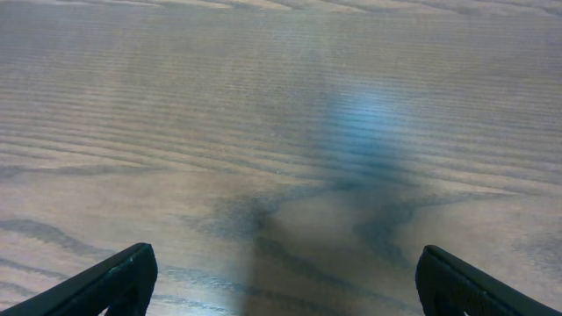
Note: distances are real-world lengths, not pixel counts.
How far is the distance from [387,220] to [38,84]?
1.042 feet

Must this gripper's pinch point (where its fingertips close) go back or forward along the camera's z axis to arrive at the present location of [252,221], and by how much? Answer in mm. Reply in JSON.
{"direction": "forward", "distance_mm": 99}

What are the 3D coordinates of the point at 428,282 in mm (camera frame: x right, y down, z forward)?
(45, 38, 88)

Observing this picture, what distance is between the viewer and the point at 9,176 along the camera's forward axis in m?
0.218

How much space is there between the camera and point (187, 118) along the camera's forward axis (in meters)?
0.232

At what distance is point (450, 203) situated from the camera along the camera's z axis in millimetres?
193

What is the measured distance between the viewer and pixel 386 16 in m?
0.272

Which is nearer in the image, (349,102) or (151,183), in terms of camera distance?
(151,183)

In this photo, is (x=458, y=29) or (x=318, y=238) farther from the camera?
(x=458, y=29)

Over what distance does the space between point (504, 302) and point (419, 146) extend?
0.549 feet

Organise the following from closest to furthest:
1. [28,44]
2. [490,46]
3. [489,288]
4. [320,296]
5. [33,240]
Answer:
[489,288] → [320,296] → [33,240] → [490,46] → [28,44]

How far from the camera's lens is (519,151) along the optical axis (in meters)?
0.207

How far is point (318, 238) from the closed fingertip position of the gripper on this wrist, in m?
0.098

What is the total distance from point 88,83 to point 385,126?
0.259 m

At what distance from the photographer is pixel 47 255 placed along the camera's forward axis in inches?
7.54

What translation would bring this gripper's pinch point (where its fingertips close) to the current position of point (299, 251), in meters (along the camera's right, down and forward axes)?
(0.012, 0.027, 0.090)

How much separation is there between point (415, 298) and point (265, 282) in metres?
0.091

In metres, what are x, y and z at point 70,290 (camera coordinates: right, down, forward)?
(-0.047, 0.029, 0.063)

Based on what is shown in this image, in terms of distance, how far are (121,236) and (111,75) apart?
0.150 meters

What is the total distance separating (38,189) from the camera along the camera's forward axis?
0.212 m

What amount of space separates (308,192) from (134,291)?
5.26 inches

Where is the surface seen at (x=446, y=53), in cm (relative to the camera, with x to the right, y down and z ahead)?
(14.4, -9.3, 24.9)

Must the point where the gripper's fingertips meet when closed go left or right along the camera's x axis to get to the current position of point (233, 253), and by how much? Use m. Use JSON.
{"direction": "left", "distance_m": 0.032}

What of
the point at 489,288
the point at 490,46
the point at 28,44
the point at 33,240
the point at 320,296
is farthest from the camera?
the point at 28,44

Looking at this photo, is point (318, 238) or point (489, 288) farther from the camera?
point (318, 238)

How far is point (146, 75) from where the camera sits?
0.833 ft

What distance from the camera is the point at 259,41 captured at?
265 mm
